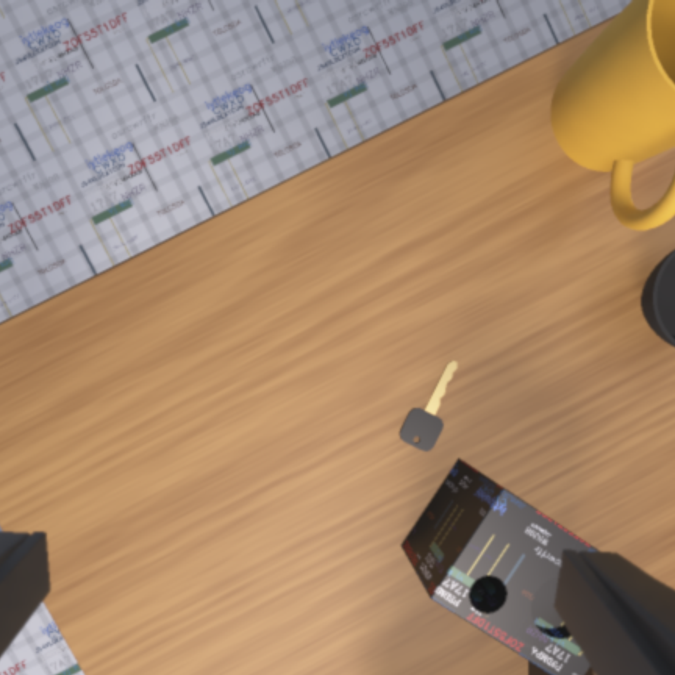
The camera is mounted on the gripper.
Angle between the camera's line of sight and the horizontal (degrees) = 85
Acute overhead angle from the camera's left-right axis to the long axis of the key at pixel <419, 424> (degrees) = 64
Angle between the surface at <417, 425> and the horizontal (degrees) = 0
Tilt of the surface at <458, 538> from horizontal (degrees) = 90
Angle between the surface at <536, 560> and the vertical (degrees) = 90
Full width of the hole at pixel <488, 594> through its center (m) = 0.018
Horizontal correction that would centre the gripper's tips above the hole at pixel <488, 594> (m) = 0.121
